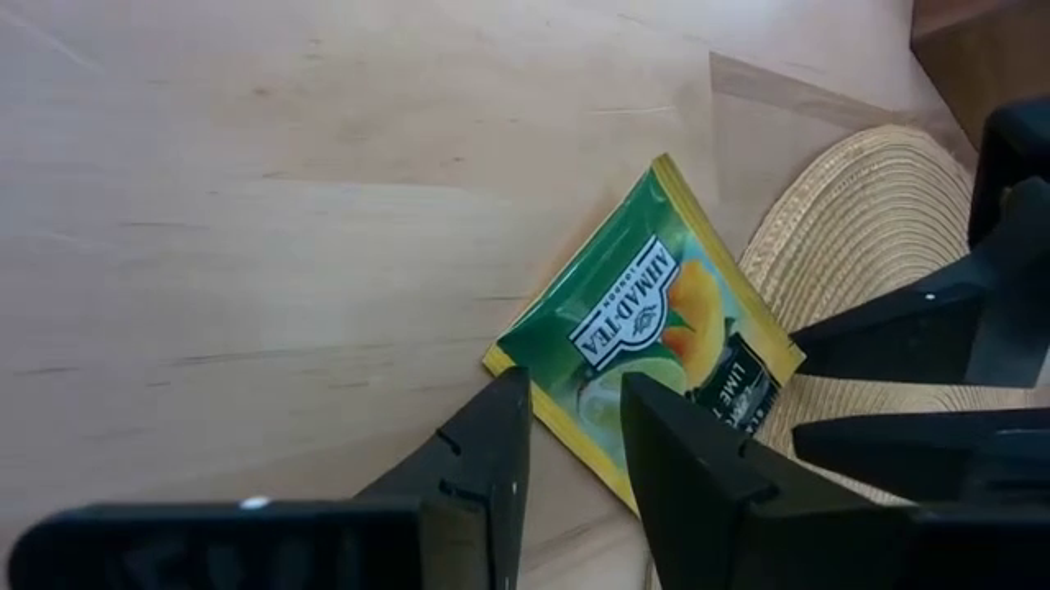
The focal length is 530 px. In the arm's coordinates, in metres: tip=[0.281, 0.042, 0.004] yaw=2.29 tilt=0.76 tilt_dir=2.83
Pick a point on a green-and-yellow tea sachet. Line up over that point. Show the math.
Green-and-yellow tea sachet: at (657, 320)
Going straight down, the gripper lands at: (576, 392)
Offset right in the image ≈ 0.021 m
Offset up in the image ≈ 0.015 m
Image right, in the arm's axes = (cos(yaw), sin(yaw)) = (cos(2.29), sin(2.29)) = (-0.659, 0.752)
Image up, in the arm's axes = (-sin(yaw), cos(yaw)) = (-0.752, -0.659)
Move = offset right * image right + offset up * image up = 0.021 * (-0.659, 0.752) + 0.015 * (-0.752, -0.659) = (-0.025, 0.006) m
New position = tip + move = (0.281, 0.042) + (-0.025, 0.006) = (0.256, 0.048) m
Distance to move = sqrt((-0.025)^2 + 0.006^2) = 0.026 m
Already lined up (within 0.02 m)? 0.026 >= 0.02, so no
